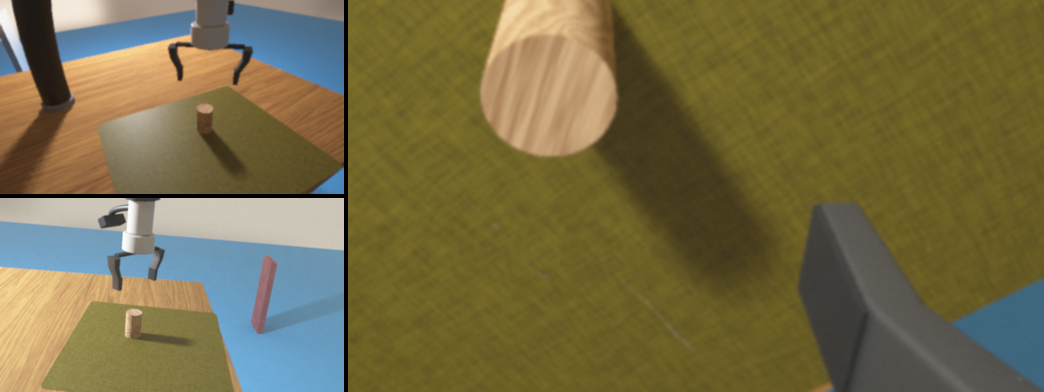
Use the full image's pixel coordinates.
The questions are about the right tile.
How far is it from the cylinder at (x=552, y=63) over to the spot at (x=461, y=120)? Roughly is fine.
around 9 centimeters
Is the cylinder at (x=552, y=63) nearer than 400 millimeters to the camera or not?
yes
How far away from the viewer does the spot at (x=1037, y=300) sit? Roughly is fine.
around 141 centimeters
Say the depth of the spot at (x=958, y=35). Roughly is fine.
around 27 centimeters
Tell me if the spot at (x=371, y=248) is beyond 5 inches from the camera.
yes
